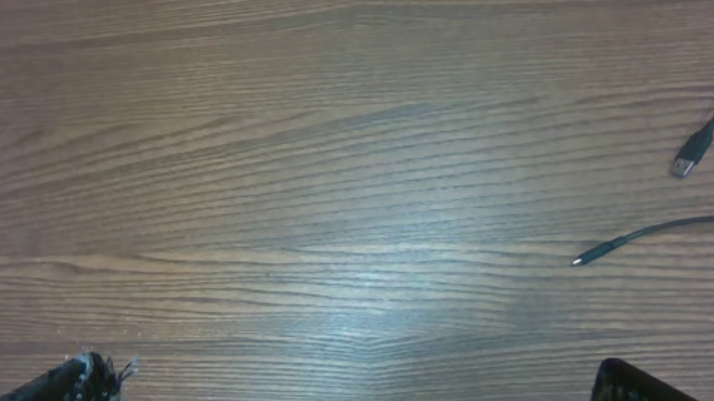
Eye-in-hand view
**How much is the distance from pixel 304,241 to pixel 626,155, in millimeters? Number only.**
273

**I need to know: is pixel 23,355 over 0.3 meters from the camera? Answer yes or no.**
yes

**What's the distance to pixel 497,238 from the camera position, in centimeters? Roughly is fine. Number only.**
38

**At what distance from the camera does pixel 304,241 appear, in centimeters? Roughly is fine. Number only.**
40

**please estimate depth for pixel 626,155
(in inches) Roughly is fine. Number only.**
15

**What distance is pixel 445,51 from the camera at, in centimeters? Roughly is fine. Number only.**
43

